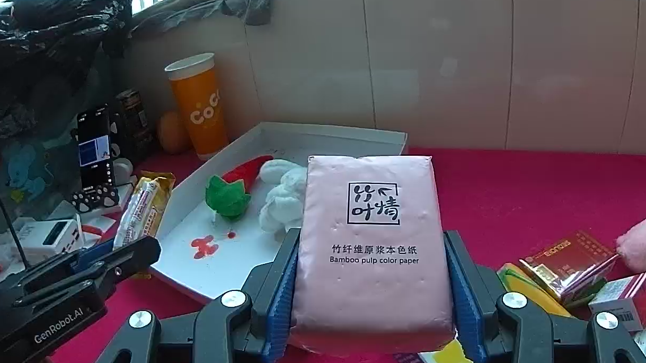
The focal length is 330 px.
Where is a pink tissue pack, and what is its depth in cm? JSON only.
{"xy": [371, 289], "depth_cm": 9.1}
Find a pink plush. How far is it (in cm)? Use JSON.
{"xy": [645, 244], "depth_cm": 20.5}
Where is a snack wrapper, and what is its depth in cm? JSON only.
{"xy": [141, 217], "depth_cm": 18.2}
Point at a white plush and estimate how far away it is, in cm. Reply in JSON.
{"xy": [283, 207], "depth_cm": 31.1}
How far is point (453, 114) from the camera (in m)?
0.45
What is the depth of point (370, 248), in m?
0.10
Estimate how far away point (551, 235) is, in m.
0.30
